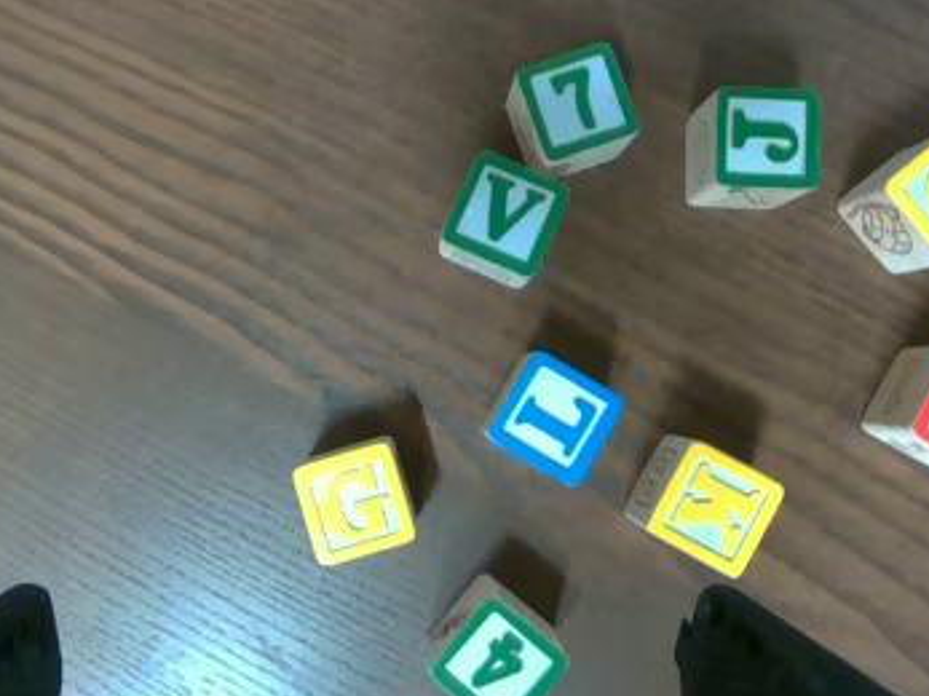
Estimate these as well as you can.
If I tell the robot to shift its gripper leftward in the camera frame, will that help it reach the cube at pixel [566, 103]?

No.

Which way would you flick the yellow block at pixel [352, 493], right or left from the camera's view, to widen its gap to the cube at pixel [566, 103]?

Left.

